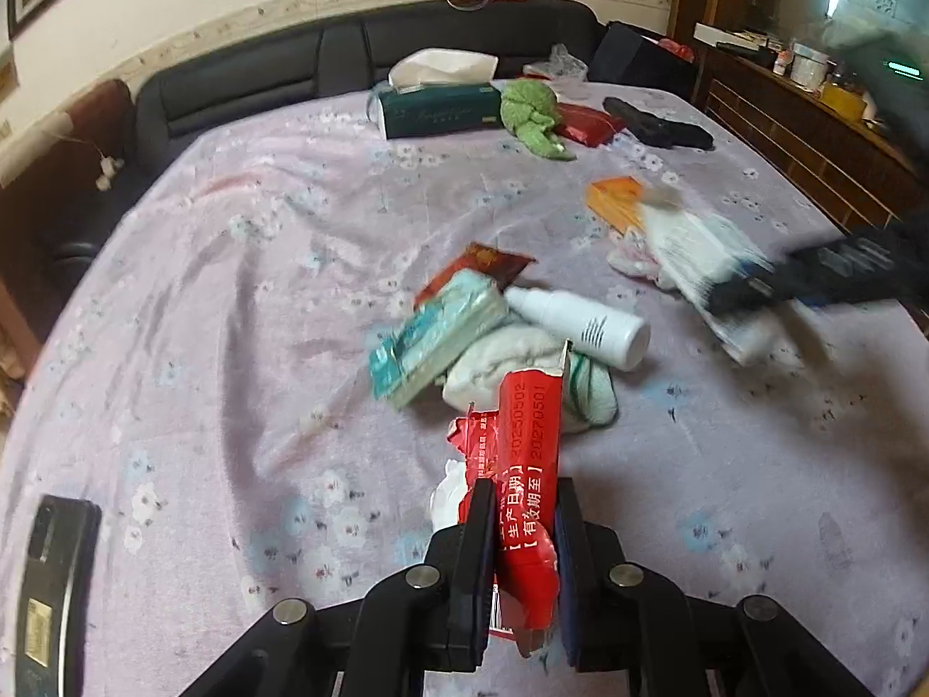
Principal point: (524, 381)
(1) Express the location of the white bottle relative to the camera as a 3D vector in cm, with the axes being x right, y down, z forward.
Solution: (3.2, -2.8, 23.1)
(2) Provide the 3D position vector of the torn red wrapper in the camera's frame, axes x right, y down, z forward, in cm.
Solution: (0.1, 1.8, 11.2)
